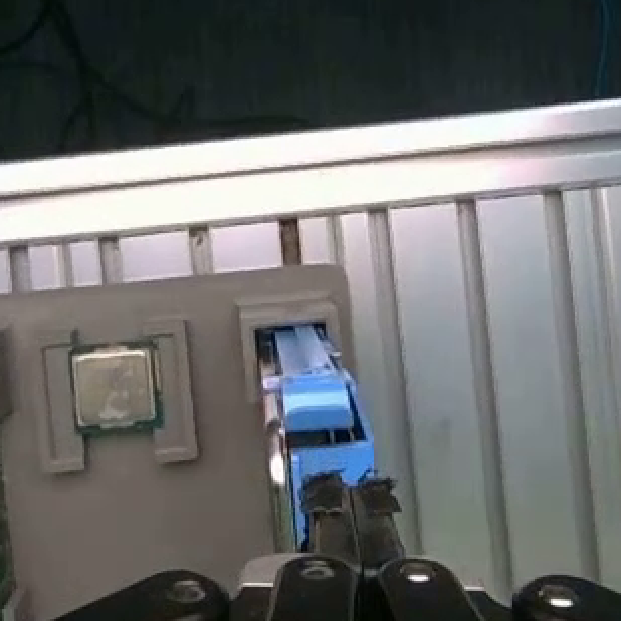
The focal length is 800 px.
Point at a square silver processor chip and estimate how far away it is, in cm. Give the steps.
Pixel: (113, 376)
Edge pixels: (111, 346), (118, 428)
Apparent size = √((118 − 111)² + (428 − 346)²) = 82 px
Real size ≈ 3.4 cm
Depth = focal length × real size / apparent size = 800 × 3.4 / 82 = 33.2 cm
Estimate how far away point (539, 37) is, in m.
1.16
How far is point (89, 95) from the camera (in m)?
1.14
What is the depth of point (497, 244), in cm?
35.3
